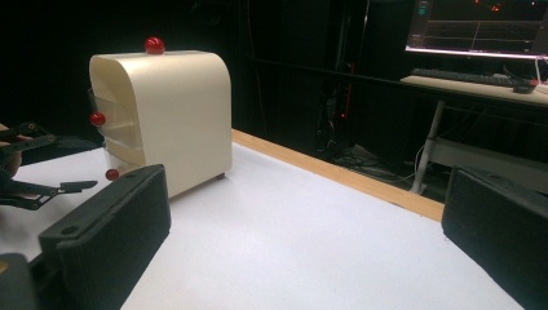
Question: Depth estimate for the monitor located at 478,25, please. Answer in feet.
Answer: about 4.3 feet

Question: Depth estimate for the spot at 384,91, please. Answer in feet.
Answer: about 6.5 feet

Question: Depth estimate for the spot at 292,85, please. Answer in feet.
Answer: about 5.8 feet

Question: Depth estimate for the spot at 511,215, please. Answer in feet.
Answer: about 0.2 feet

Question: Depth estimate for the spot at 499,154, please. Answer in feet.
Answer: about 4.7 feet

